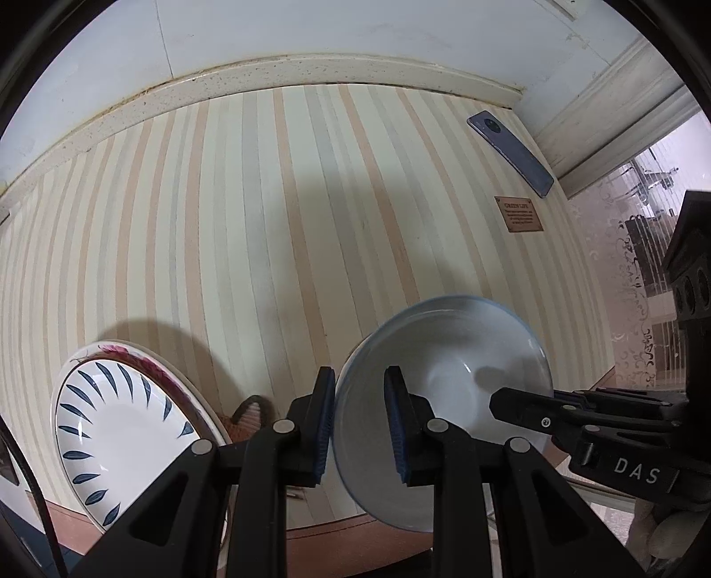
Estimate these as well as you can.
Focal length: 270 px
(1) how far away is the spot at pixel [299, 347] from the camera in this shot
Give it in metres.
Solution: 0.210 metres
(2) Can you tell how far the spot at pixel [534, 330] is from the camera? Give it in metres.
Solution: 0.260 metres
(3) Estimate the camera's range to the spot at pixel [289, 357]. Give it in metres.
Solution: 0.207 metres
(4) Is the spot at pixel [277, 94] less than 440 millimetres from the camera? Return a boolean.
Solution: true
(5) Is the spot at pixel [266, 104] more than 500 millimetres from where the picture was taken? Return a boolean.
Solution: false
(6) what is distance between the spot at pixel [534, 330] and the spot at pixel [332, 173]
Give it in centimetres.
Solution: 27.7 centimetres
